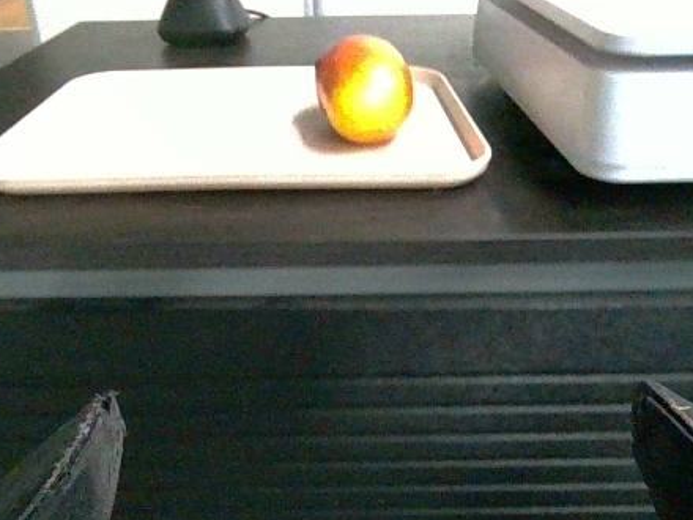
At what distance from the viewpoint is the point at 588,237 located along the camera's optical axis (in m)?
0.312

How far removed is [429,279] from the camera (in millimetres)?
326

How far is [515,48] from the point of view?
432 mm

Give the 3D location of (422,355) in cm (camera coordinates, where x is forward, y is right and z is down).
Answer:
(33.9, 4.0, 5.1)

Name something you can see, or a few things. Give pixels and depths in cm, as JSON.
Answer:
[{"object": "mango", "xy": [364, 89], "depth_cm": 38.2}]

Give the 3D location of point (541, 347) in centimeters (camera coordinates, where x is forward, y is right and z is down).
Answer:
(34.0, 10.3, 4.6)

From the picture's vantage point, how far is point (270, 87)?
52.5cm

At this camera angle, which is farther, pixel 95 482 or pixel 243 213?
pixel 243 213

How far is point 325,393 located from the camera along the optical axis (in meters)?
0.346

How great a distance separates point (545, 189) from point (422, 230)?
0.085 m

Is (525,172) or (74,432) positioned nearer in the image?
(74,432)

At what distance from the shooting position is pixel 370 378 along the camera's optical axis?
34.4 cm

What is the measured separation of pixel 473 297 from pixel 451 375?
4.7cm

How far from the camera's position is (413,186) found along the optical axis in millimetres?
358

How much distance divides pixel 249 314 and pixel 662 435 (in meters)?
0.254

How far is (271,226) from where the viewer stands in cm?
32.2

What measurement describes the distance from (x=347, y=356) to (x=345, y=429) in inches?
1.95

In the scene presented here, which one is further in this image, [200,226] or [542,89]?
[542,89]
